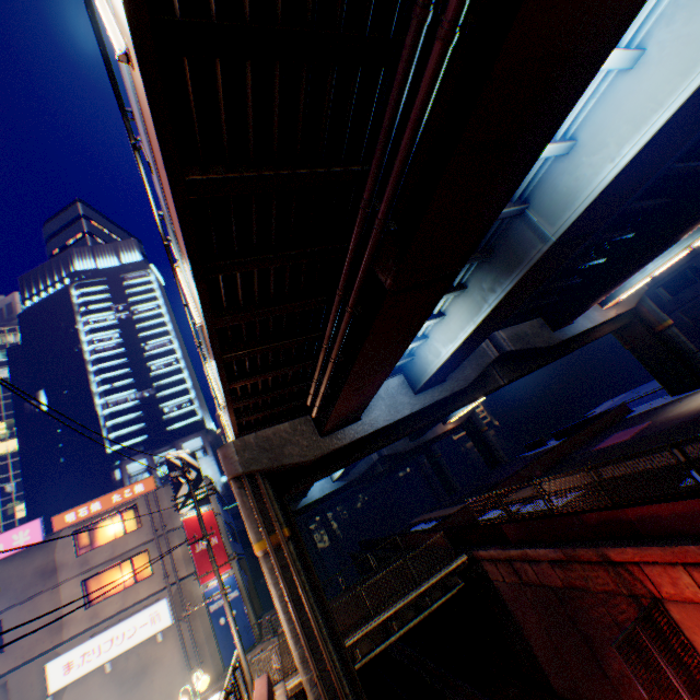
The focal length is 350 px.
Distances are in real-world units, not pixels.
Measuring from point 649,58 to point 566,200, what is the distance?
9.19 feet

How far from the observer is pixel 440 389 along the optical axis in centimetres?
1867

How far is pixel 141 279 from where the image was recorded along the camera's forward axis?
6444 cm

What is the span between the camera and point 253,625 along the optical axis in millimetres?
23594

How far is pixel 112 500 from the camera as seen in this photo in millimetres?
23266

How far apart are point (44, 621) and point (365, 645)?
18499 mm

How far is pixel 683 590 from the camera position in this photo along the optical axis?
8.78m

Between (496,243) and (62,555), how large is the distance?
29.3 metres

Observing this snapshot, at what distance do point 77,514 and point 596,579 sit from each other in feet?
91.9

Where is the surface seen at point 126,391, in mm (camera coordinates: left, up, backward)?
(34589, -6343, -54125)

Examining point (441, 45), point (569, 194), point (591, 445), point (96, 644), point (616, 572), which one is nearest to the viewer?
point (441, 45)

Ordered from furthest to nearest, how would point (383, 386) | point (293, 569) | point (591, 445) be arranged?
point (591, 445) > point (383, 386) > point (293, 569)

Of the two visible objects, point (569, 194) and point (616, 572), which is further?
point (616, 572)

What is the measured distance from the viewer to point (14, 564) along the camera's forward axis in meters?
20.8

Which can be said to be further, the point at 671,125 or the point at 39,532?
the point at 39,532

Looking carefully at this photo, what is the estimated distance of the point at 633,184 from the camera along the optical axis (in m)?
8.66

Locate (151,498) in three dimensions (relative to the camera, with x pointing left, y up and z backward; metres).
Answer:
(13.56, -10.12, -23.91)

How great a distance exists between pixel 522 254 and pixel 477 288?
2120 mm

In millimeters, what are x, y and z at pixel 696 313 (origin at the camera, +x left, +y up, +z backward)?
(-32361, 3425, -32719)

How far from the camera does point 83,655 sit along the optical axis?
19.4 meters

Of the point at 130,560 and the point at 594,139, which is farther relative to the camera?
the point at 130,560

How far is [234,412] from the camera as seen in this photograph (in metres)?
12.9

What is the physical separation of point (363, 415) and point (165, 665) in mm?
18855
